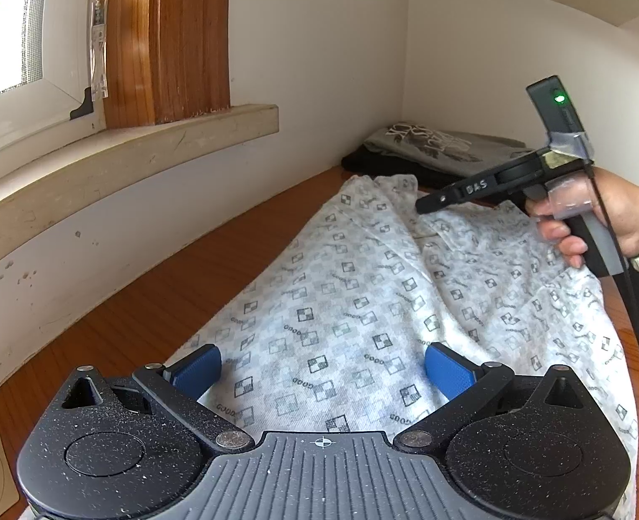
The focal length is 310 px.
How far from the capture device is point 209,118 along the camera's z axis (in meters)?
0.206

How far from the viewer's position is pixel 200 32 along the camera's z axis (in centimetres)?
18.4

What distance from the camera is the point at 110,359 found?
0.515ft

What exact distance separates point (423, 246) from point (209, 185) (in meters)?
0.201

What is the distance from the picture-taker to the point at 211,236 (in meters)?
0.283

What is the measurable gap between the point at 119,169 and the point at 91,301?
10.7 centimetres

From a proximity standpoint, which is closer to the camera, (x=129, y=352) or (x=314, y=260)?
(x=129, y=352)

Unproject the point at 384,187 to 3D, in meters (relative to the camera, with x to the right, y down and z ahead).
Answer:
(0.071, -0.080, 0.330)

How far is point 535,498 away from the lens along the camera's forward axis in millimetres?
33

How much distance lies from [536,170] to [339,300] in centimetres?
18.1

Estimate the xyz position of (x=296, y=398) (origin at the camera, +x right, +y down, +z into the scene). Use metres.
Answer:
(-0.010, 0.060, 0.126)

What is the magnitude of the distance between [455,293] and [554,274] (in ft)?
0.395

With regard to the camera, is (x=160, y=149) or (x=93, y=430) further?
(x=160, y=149)

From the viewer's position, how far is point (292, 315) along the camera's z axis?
17.3cm

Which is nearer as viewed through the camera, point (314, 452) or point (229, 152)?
point (314, 452)

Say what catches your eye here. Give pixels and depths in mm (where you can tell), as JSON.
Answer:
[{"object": "wooden table", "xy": [157, 311], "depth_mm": 196}, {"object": "window sill", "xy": [128, 152]}]

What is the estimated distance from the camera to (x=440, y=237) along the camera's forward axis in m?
0.281

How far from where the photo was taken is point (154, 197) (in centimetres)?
22.1
